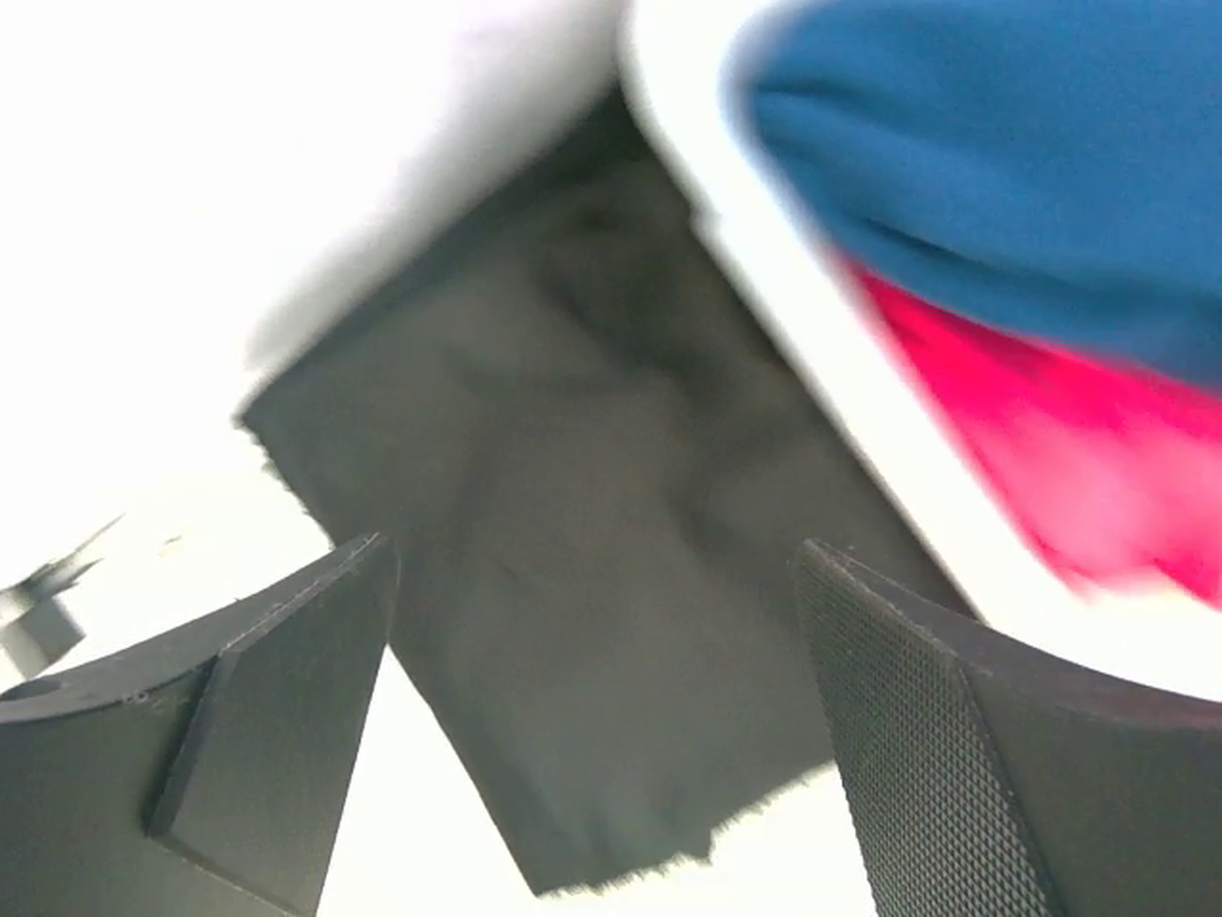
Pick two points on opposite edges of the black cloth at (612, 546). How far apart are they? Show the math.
Real span: about 24.3 cm
Opposite edges: (418, 261), (776, 787)
Span in the image = sqrt((776 - 418)^2 + (787 - 261)^2) = 636 px
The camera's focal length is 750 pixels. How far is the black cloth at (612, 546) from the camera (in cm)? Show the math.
Depth = focal length * real span / span in the image = 750 * 24.3 / 636 = 28.7 cm
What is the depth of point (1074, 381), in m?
0.19
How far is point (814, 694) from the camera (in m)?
0.27
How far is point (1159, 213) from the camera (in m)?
0.15
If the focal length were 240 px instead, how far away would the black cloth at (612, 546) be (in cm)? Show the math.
Depth = focal length * real span / span in the image = 240 * 24.3 / 636 = 9.2 cm
